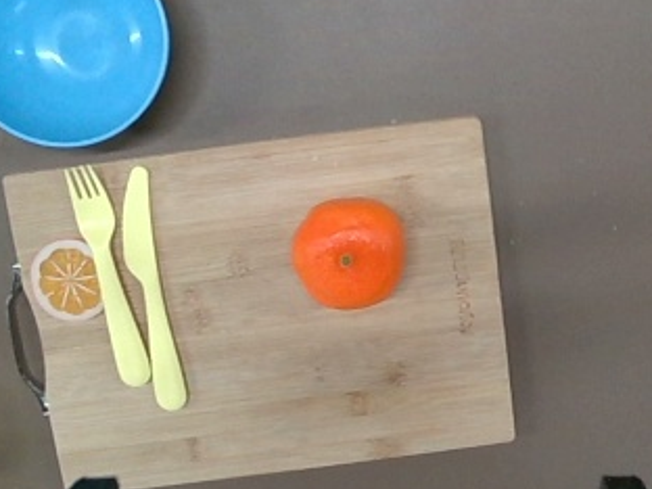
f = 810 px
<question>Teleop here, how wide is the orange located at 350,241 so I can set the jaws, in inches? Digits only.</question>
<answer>2.8</answer>
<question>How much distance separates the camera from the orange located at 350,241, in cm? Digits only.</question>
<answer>50.3</answer>
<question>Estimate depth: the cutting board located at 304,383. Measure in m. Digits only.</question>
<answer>0.577</answer>
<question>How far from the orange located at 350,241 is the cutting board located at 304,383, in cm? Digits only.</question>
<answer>13.5</answer>
